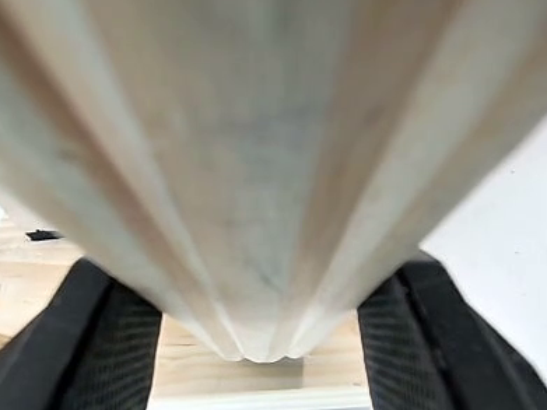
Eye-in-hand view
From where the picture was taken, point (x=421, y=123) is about 0.042 metres away.
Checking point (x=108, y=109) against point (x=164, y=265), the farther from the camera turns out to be point (x=164, y=265).
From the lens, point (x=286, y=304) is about 0.074 metres away.
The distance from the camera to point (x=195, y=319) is 0.081 metres.
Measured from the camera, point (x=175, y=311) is 0.079 metres away.
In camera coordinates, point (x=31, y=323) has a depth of 0.061 metres.
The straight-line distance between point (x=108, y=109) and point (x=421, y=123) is 0.031 metres.
